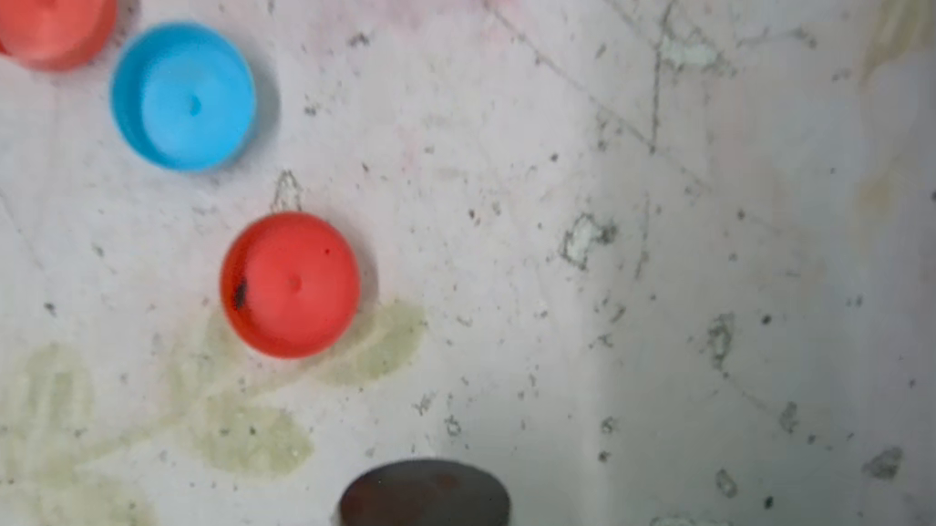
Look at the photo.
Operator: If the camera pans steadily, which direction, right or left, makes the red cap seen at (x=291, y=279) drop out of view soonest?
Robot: right
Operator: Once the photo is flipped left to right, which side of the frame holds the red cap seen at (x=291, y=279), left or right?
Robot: right
